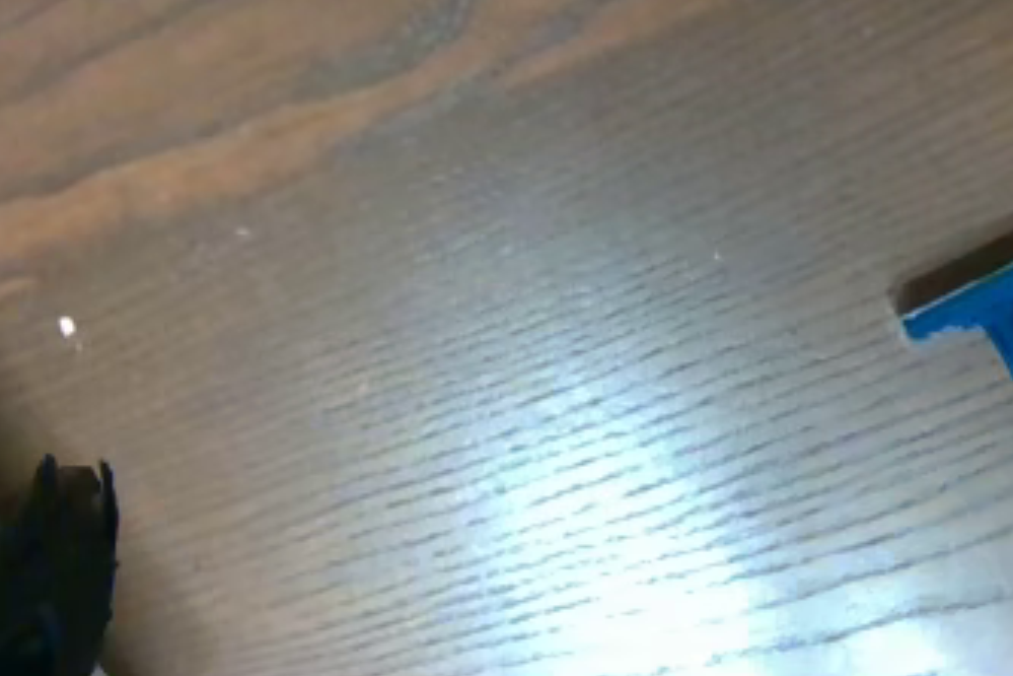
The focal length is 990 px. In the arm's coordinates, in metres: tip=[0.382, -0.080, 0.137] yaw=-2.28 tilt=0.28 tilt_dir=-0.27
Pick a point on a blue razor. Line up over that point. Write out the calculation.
Blue razor: at (978, 293)
Spot straight below the gripper: (671, 229)
Offset right in the picture ~ 0.071 m
Offset up in the picture ~ -0.012 m
Picture right, in the arm's axes = (cos(yaw), sin(yaw)) = (cos(-2.28), sin(-2.28)) = (-0.651, -0.759)
Picture up, in the arm's axes = (-sin(yaw), cos(yaw)) = (0.759, -0.651)
Move = offset right * picture right + offset up * picture up = 0.071 * (-0.651, -0.759) + (-0.012) * (0.759, -0.651) = (-0.055, -0.046) m
Target = tip + move = (0.382, -0.080) + (-0.055, -0.046) = (0.327, -0.126) m
Length of the move = sqrt((-0.055)**2 + (-0.046)**2) = 0.072 m
Lined up already (within 0.02 m)? 0.072 >= 0.02, so no
